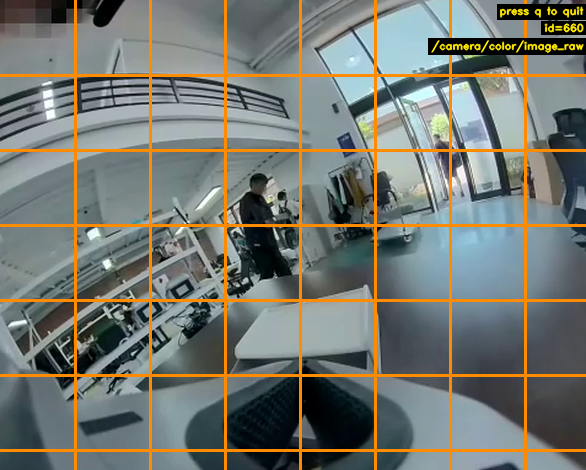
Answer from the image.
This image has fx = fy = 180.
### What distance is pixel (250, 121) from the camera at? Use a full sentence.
The distance between the lens and pixel (250, 121) is 9.0 feet.

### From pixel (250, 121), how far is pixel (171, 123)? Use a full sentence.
In the real scene, pixel (250, 121) and pixel (171, 123) are separated by 4.1 feet, point to point.

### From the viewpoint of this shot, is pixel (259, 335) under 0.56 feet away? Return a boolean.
false

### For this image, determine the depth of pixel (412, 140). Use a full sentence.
The distance from the camera to pixel (412, 140) is 10.5 feet.

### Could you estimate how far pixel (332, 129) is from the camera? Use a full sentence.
From the viewpoint of this photo, pixel (332, 129) is 12.4 feet away.

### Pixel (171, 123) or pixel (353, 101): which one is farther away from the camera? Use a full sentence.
Of pixel (171, 123) and pixel (353, 101), the one with the larger depth is pixel (353, 101).

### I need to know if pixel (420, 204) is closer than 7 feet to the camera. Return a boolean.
false

